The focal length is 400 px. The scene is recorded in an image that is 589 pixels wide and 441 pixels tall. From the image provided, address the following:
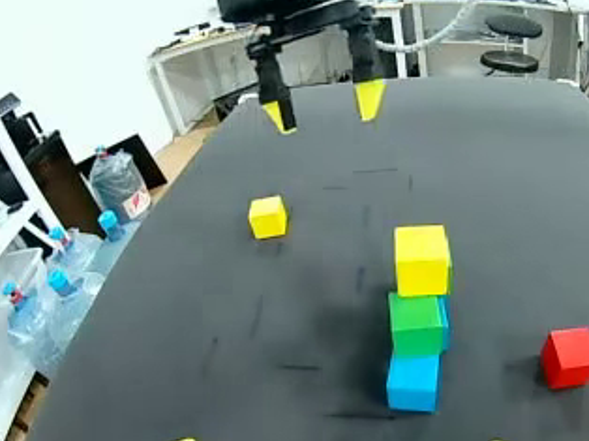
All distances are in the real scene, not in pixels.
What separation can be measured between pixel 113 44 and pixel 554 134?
272.1 centimetres

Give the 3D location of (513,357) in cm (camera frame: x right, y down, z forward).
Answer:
(15.3, 9.1, 23.4)

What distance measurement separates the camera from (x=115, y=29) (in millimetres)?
2342

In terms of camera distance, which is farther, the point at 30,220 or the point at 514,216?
the point at 30,220

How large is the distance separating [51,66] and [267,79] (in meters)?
2.27

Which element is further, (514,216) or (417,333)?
(514,216)

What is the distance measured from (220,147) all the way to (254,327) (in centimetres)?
40.7

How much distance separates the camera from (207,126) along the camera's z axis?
3023 millimetres

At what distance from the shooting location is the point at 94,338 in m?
0.36

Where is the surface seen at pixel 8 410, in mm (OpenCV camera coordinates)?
(-1120, 624, 1081)

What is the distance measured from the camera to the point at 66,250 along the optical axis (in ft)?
4.09

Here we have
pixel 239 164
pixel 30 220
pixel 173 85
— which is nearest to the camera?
pixel 239 164

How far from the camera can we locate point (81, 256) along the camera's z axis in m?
1.23

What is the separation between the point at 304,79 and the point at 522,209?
3030mm

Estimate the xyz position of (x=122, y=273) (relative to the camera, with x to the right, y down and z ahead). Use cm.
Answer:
(-20.3, 5.3, 43.2)

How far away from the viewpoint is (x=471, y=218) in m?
0.36

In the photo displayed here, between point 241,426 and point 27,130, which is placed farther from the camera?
point 27,130

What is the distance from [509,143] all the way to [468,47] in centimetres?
246.4

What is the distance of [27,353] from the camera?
43.05 inches

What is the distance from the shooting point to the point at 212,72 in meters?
3.28

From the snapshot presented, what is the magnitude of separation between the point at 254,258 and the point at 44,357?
3.783 ft

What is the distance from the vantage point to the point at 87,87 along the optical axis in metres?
2.20

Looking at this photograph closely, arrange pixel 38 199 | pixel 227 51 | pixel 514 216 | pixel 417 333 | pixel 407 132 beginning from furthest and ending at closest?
pixel 227 51 → pixel 38 199 → pixel 407 132 → pixel 514 216 → pixel 417 333
